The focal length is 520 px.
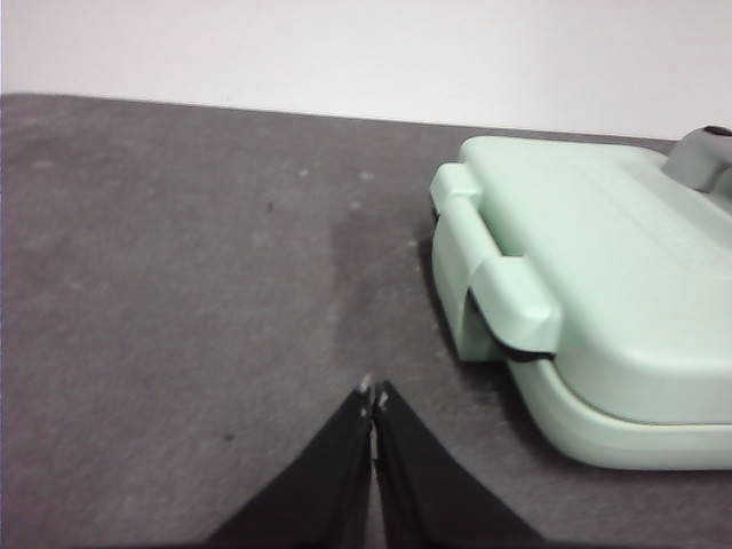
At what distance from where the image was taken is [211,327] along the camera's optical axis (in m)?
0.310

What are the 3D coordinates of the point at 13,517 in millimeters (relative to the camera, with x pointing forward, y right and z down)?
(204, -142, 96)

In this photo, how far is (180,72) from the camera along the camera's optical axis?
0.643 meters

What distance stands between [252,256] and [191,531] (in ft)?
0.686

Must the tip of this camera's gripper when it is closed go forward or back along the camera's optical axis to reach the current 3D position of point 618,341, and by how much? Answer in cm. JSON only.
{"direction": "forward", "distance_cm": 8.2}

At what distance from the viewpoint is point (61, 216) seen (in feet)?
1.314

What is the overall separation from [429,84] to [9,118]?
1.614 ft

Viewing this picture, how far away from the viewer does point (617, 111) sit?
0.737 metres

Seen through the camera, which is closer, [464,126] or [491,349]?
[491,349]

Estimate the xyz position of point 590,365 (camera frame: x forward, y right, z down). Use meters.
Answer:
(0.212, 0.088, 0.037)

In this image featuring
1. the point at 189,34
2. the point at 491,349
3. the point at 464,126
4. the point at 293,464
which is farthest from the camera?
the point at 464,126

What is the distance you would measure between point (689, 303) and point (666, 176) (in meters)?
0.169

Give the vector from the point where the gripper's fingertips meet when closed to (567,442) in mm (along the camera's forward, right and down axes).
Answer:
(108, 84, 44)

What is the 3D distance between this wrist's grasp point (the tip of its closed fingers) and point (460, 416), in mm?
161

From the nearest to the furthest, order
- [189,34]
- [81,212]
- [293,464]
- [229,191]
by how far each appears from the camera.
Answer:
[293,464], [81,212], [229,191], [189,34]

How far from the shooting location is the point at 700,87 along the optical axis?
2.398 feet

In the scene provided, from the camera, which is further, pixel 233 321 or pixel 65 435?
pixel 233 321

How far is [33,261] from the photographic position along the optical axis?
0.349 metres

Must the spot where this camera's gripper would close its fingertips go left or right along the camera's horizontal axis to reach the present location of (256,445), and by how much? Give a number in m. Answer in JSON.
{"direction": "left", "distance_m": 0.056}

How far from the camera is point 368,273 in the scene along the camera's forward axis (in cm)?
37.7

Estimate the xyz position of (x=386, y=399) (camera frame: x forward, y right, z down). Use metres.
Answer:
(0.108, 0.002, 0.026)

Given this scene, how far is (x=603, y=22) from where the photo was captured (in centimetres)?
66.9

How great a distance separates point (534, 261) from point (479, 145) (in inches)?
5.92

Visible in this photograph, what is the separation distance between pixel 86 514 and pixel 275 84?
56.7cm

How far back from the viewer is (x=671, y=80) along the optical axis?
0.721 m

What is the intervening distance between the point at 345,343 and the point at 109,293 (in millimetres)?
153

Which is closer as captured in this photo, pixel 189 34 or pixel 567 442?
pixel 567 442
